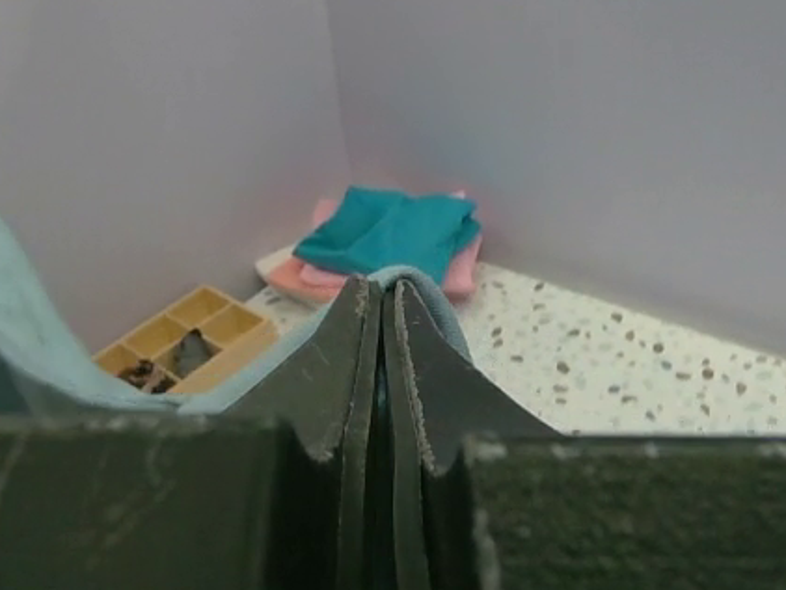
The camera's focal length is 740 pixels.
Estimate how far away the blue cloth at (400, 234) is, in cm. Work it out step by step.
Real span ~ 22.3 cm
Edge pixels: (322, 226), (468, 242)
Span in the image = sqrt((468 - 322)**2 + (242 - 226)**2) = 147 px
Distance = focal length * real span / span in the image = 740 * 22.3 / 147 = 112.3 cm
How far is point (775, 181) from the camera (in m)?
0.853
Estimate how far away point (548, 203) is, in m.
1.087
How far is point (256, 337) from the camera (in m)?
1.025
